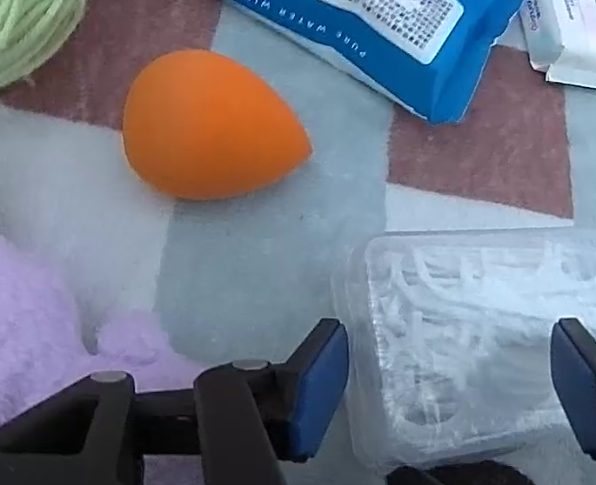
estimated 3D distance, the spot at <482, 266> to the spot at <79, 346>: 98mm
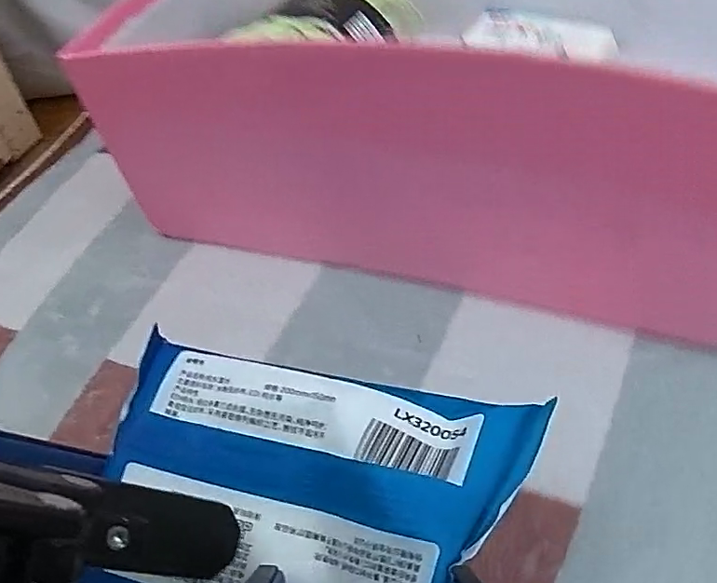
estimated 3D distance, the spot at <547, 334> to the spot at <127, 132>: 191mm
